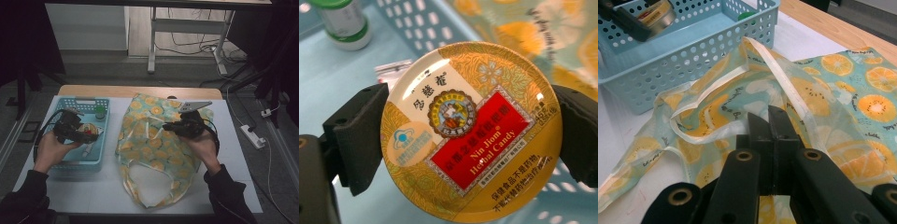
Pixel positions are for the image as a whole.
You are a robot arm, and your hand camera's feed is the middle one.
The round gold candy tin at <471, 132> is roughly 6.6 cm across.
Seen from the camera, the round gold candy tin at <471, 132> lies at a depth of 7.5 cm.
